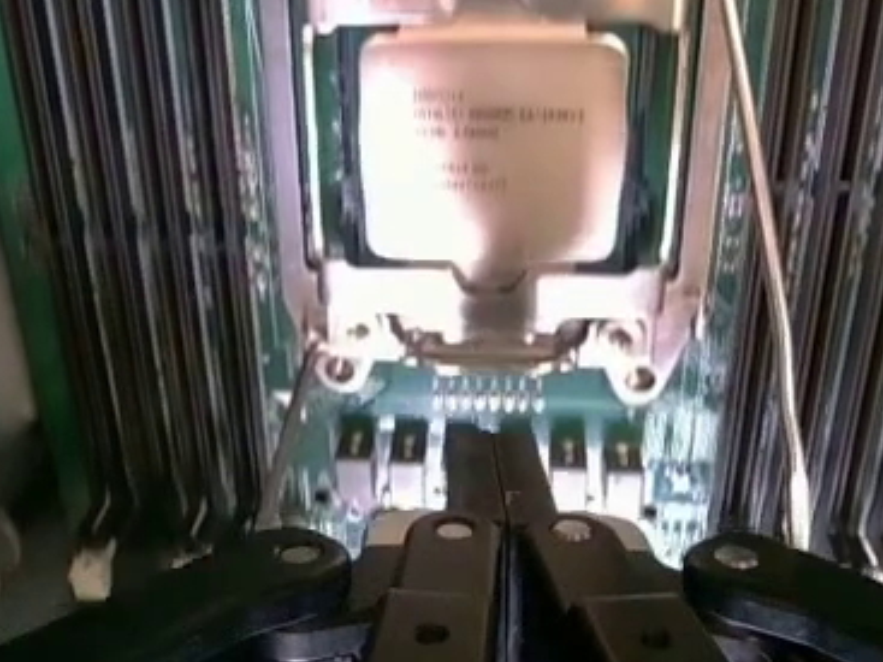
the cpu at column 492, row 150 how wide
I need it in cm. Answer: Just about 4.3 centimetres.
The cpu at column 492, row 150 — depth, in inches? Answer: It's about 6.1 inches away.
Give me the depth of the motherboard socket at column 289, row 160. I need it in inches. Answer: Depth: 6.5 inches.
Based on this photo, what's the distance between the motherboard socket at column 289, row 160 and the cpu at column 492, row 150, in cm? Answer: About 3.6 centimetres.
